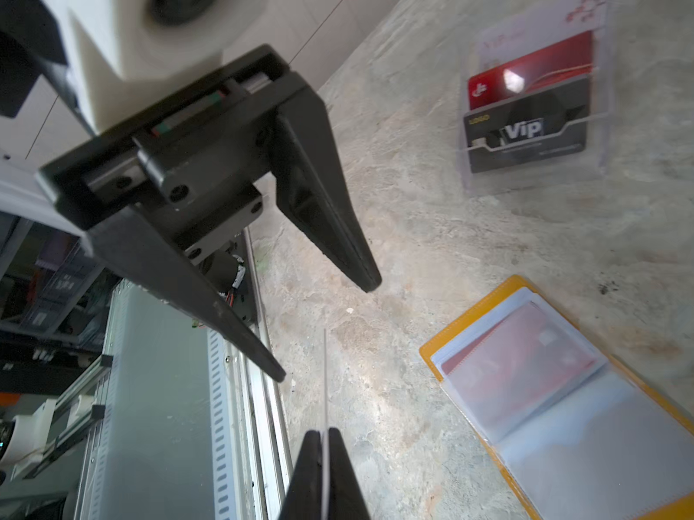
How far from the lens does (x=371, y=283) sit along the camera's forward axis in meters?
0.128

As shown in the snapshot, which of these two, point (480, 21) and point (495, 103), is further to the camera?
point (480, 21)

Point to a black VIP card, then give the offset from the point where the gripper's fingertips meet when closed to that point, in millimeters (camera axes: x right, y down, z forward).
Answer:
[527, 135], offset (165, -156, 191)

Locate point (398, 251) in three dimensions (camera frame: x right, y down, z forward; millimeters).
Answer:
(56, -7, 340)

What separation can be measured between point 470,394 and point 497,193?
0.586 feet

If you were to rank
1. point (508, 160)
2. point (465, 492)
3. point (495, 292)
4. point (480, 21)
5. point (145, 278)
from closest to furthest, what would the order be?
1. point (145, 278)
2. point (465, 492)
3. point (495, 292)
4. point (508, 160)
5. point (480, 21)

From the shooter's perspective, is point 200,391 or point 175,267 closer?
point 175,267

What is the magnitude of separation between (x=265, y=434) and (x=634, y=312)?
35.9cm

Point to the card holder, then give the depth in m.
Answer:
(428, 348), 0.275 m

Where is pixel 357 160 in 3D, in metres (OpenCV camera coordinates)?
(0.012, -0.131, 0.436)

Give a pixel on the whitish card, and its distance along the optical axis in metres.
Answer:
(325, 383), 0.319 metres

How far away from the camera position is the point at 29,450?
0.639 metres

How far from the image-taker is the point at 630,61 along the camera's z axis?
0.954 ft

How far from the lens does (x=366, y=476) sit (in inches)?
10.40

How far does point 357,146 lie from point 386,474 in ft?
1.275

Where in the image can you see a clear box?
[601,112]

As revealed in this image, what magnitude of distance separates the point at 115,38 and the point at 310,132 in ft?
0.230

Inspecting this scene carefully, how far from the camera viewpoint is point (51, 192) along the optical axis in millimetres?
83

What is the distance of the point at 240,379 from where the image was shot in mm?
394

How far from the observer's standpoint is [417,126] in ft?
1.304

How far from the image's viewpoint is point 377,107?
456 millimetres
